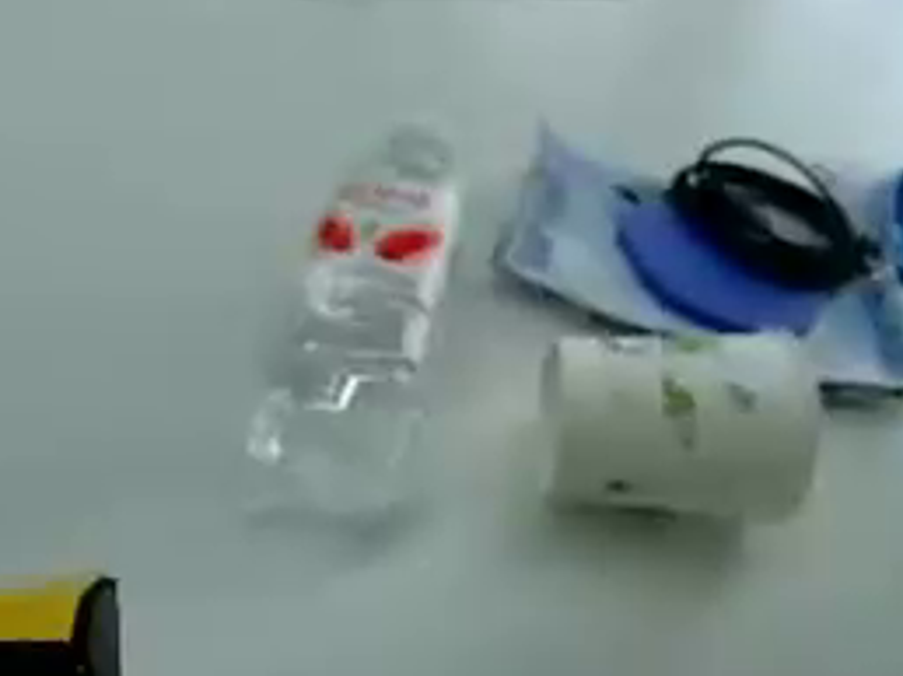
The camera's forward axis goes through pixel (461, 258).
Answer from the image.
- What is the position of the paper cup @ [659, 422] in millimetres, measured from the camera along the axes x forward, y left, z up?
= (217, -46, -47)
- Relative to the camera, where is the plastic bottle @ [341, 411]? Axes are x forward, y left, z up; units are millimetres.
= (210, 48, -42)
